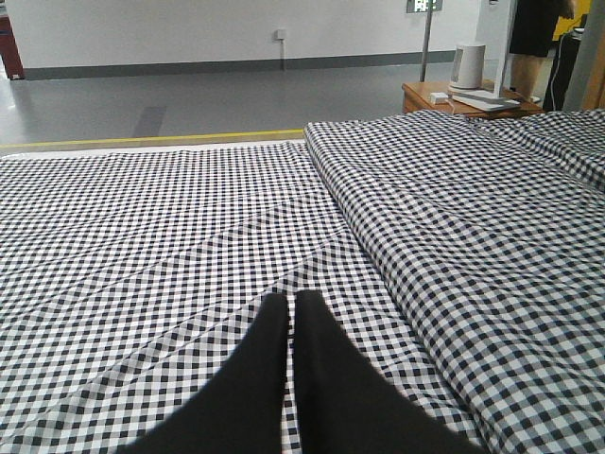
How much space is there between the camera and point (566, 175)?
1028 millimetres

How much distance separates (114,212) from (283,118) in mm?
2411

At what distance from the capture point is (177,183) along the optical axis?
1.241 m

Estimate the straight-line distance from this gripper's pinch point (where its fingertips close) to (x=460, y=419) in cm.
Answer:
56.5

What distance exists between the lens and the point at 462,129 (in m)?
1.280

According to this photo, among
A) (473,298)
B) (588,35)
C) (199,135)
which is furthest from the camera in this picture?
(199,135)

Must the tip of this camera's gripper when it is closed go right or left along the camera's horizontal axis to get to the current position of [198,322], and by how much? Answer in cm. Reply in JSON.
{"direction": "left", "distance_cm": 15.5}

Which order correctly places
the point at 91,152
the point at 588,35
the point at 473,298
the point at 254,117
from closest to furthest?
the point at 473,298, the point at 91,152, the point at 588,35, the point at 254,117

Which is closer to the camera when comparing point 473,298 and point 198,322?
point 473,298

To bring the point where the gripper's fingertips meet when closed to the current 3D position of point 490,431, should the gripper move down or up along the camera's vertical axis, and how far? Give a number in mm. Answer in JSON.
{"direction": "down", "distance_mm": 223}

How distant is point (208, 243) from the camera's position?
38.35 inches

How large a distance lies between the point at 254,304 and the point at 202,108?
3072 mm

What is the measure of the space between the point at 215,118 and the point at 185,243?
257.3 centimetres

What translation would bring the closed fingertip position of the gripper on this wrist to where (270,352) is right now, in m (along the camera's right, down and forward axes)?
(-0.004, -0.003, -0.034)

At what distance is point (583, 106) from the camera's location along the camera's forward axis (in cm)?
166.0

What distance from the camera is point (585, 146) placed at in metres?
1.314

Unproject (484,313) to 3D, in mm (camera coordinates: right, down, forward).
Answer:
(263, 146, 647)

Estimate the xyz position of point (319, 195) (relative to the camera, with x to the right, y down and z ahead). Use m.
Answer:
(0.065, -0.029, 1.151)

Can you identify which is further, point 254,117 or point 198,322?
point 254,117

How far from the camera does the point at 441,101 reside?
1.840 m

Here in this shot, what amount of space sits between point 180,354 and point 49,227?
1.790ft

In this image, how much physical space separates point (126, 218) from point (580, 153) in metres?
1.106

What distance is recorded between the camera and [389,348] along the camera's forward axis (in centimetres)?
71.0

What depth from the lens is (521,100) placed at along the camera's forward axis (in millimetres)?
1845

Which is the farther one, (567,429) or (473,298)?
(473,298)

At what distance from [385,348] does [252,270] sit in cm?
29.8

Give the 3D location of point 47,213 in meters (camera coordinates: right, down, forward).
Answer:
(-0.578, 0.014, 1.111)
